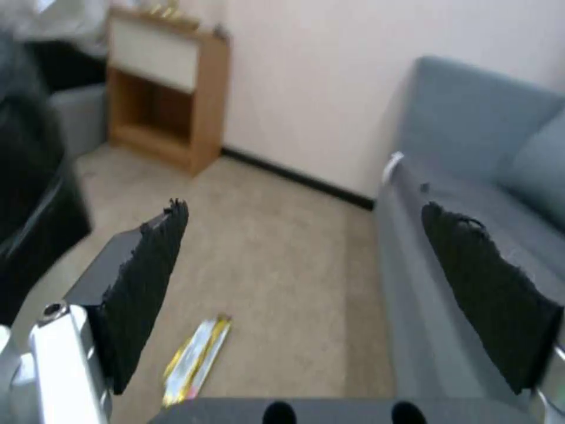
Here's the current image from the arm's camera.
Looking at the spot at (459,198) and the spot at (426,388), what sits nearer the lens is the spot at (426,388).
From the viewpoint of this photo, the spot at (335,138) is one hundred thirty-seven centimetres away.
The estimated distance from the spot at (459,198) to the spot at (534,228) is eighteen centimetres.
